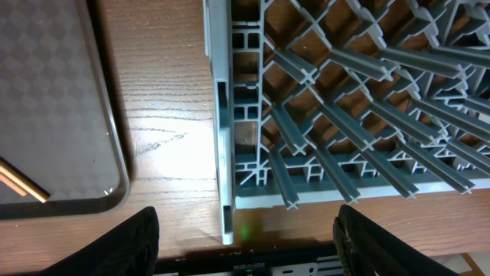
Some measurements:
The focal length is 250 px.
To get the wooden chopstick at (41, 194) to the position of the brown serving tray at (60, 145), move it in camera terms 36 mm right, 56 mm up and 21 mm back.
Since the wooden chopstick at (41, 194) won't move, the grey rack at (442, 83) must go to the left in the image to meet it.
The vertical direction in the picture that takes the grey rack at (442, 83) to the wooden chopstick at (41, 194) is down.
